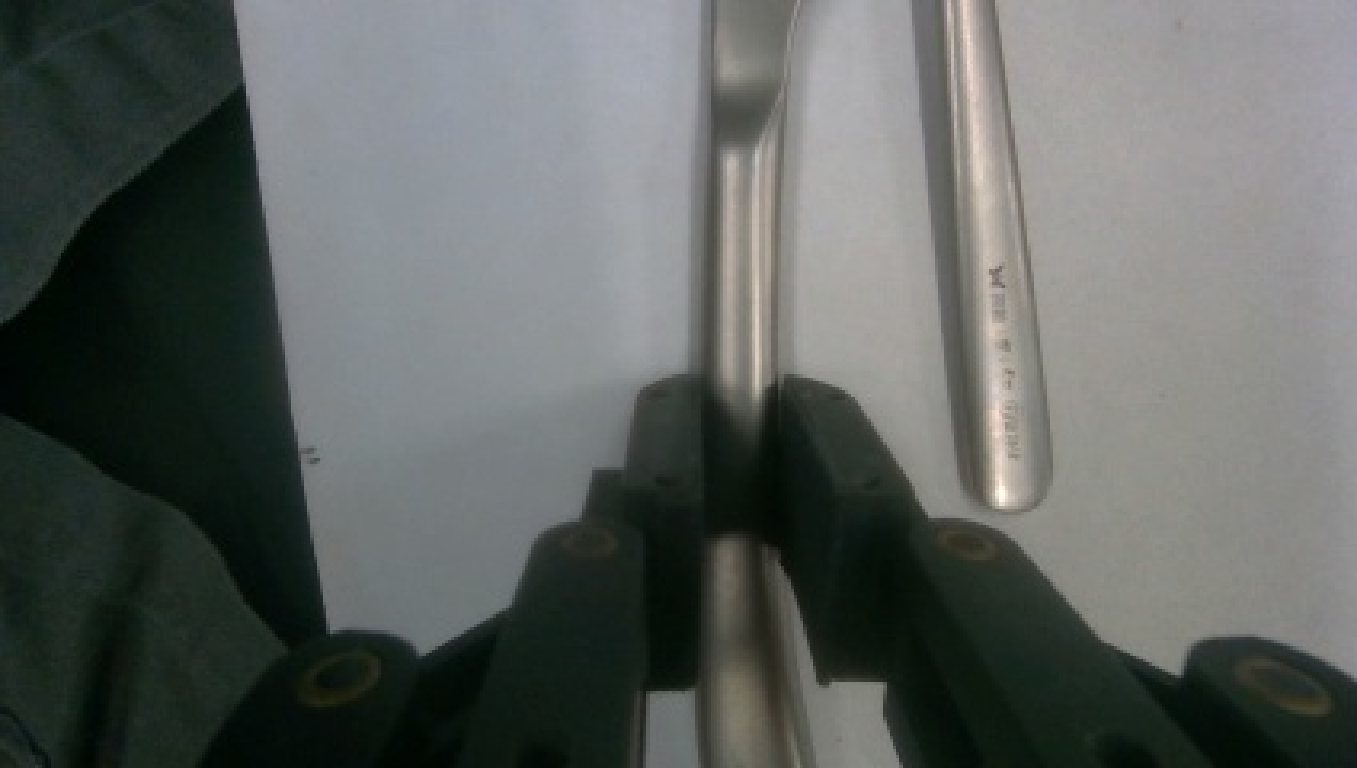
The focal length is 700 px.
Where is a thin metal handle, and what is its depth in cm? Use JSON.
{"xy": [1000, 344], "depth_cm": 10.9}
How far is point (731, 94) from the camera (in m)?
0.105
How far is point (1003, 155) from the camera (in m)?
0.107
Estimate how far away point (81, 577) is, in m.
0.161
